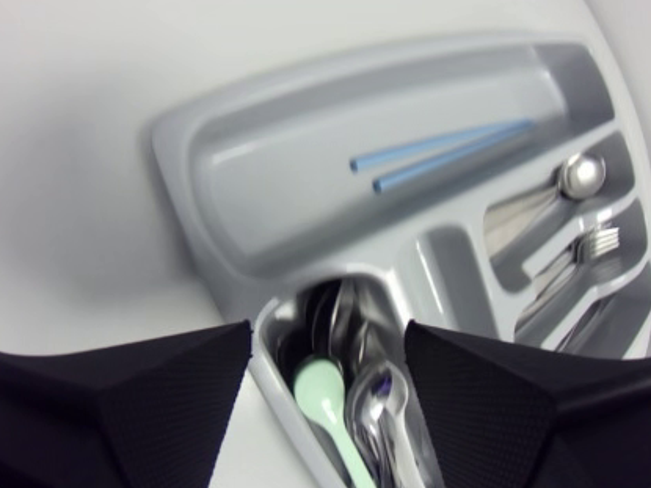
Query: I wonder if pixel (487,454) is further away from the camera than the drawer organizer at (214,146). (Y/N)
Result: N
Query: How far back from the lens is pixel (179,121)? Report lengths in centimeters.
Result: About 13.2 centimeters from the camera.
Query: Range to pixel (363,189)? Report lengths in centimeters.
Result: The camera is 19.4 centimeters from pixel (363,189).
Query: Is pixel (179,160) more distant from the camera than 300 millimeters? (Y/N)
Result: N
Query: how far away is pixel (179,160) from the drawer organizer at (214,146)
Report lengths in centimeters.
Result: About 3.3 centimeters.
